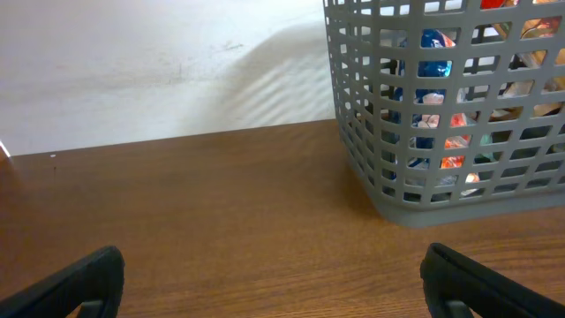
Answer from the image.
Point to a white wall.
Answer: (159, 71)
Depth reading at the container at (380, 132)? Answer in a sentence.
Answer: The depth is 286 mm.
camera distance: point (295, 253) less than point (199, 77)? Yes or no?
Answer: yes
